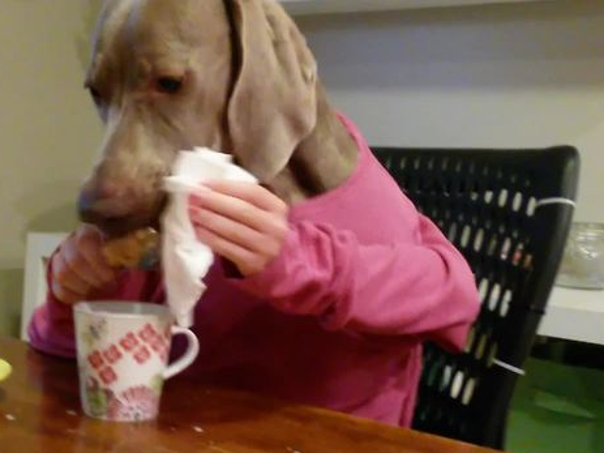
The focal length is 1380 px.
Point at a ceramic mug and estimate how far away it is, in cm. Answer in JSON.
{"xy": [127, 358], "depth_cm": 121.1}
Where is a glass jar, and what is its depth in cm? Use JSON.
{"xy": [587, 257], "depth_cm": 213.7}
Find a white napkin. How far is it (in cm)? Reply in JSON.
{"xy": [181, 230], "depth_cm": 116.7}
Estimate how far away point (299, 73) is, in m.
1.42
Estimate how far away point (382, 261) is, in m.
1.32
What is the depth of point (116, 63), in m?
1.34
